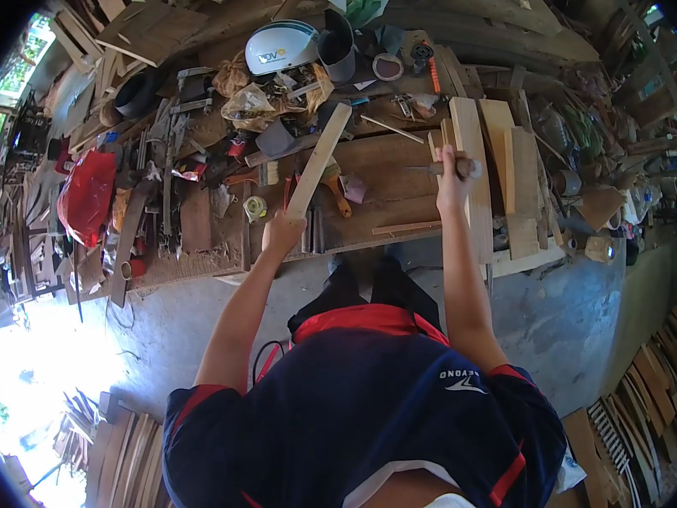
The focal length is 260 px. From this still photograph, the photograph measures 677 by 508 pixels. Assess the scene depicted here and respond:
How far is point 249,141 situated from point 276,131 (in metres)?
0.10

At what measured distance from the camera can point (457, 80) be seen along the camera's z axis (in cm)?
71.9

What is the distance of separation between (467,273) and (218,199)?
739mm

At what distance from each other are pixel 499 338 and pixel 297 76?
5.623 ft

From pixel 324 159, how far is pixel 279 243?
0.24m

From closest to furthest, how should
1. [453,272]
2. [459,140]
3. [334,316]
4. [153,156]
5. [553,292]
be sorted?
[453,272] → [334,316] → [459,140] → [153,156] → [553,292]

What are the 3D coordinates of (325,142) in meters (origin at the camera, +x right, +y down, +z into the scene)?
(-0.035, -0.280, 0.613)

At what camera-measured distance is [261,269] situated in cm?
50.4

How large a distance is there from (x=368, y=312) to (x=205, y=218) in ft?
1.97

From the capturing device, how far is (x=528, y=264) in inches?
51.37

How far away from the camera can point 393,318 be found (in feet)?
1.50

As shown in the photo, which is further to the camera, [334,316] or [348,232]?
[348,232]

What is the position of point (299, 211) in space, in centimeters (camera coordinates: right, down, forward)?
(-9.1, -9.8, 59.6)

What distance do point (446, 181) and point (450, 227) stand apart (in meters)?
0.08

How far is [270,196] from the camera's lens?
74.4 centimetres

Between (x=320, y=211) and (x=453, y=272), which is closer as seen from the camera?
(x=453, y=272)

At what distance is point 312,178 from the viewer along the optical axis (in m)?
0.61

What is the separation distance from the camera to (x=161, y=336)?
1573 millimetres

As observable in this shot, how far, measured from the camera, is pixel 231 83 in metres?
0.63

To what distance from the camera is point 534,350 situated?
132.8 centimetres

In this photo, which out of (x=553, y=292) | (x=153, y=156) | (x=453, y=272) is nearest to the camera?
(x=453, y=272)

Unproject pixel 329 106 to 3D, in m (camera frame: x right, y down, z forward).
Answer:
(-0.027, -0.407, 0.637)

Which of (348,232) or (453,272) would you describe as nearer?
(453,272)
